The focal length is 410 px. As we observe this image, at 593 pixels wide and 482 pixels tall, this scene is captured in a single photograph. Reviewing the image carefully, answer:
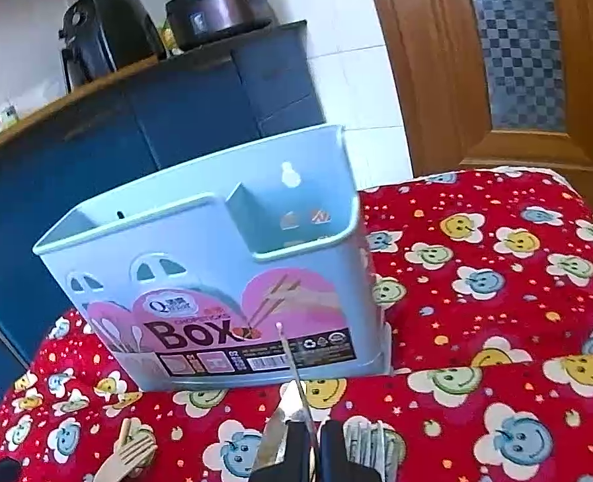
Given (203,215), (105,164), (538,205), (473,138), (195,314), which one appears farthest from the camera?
(473,138)

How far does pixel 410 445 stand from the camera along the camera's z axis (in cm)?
17.1

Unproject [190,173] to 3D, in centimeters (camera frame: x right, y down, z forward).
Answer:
(-6.3, -4.2, 23.6)

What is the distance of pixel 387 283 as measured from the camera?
0.305m

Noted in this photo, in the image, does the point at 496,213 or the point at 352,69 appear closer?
the point at 496,213

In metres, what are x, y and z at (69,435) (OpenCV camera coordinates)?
(-0.170, 0.132, 0.238)

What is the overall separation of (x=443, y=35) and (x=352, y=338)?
3.940ft

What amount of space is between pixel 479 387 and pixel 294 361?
102mm

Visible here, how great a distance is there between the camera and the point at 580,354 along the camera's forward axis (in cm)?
19.4

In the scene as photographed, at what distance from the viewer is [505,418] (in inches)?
6.46

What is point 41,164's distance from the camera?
608 millimetres

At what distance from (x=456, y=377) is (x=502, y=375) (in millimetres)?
25

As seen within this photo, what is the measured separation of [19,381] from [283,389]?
12.95 inches

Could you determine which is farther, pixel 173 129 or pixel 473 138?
pixel 473 138

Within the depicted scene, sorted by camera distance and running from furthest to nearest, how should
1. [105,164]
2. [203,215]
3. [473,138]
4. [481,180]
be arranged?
[473,138]
[105,164]
[481,180]
[203,215]

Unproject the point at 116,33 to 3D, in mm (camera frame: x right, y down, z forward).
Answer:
(-458, -567, 888)

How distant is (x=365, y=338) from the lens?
21.0cm

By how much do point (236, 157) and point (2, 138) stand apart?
54.8 centimetres

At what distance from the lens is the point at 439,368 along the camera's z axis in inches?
8.59

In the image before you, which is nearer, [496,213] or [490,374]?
[490,374]

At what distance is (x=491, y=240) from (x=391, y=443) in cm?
20.4

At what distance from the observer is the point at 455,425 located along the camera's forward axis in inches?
6.75

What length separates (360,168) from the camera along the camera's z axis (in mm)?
1539
